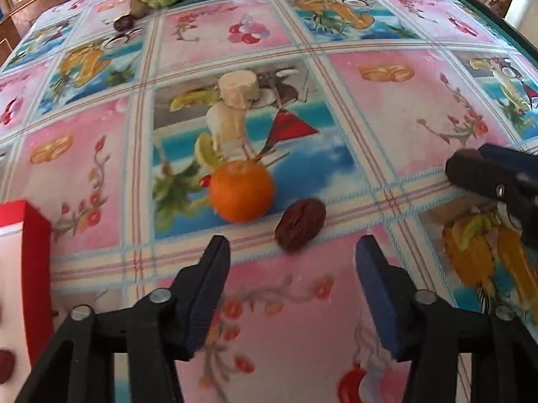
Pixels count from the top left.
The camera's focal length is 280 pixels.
Q1. From this view, does the dark red date appear narrower than 2 in?
A1. Yep

Q2. For grasp planning: is the width of the orange at <241, 191> less than 0.7 in?
A2. Nope

Q3. For the orange at <241, 191> to reach the location of the dark red date at <300, 223>, what distances along the camera's left/right, up/down and forward/back are needed? (in inches) Count left and up and forward as positive.
A3. [-1.0, -0.6, 0.1]

